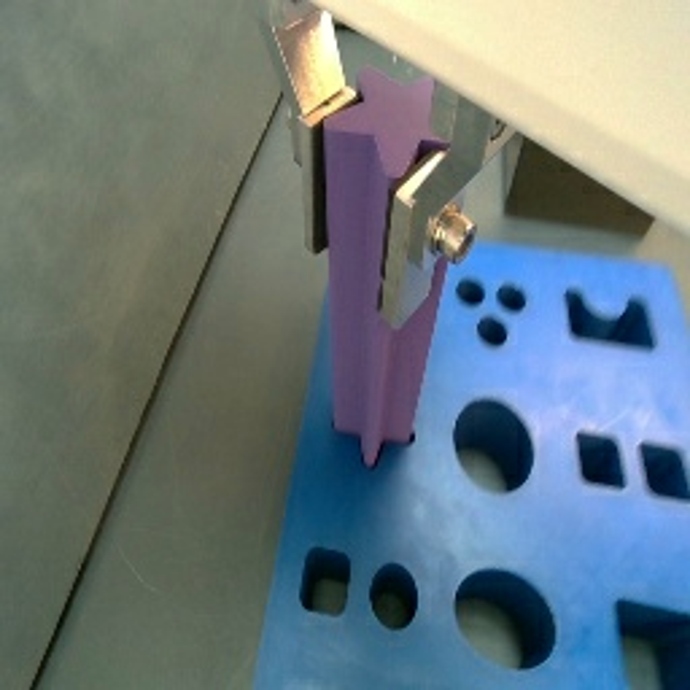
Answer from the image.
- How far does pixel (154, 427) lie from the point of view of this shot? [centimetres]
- 30.5 cm.
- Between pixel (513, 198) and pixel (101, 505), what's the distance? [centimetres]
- 37.0 cm.
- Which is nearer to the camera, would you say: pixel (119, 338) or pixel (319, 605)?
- Pixel (319, 605).
